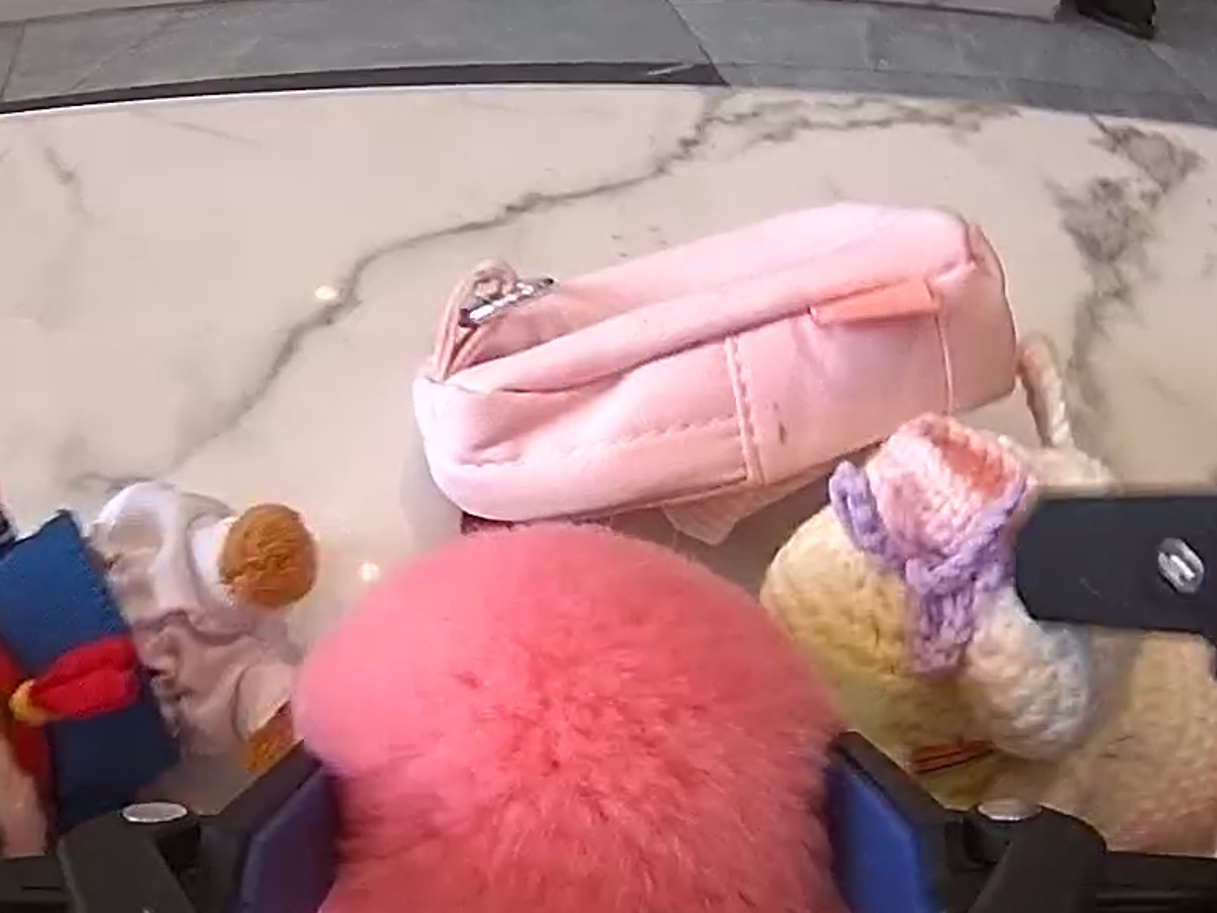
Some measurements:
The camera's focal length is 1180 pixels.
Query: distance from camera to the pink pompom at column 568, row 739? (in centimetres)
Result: 12.5 centimetres
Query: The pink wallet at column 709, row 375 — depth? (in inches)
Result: 8.5 inches
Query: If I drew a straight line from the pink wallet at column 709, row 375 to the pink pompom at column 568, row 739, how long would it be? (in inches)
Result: 4.2 inches
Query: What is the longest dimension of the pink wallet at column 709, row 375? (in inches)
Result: 4.6 inches
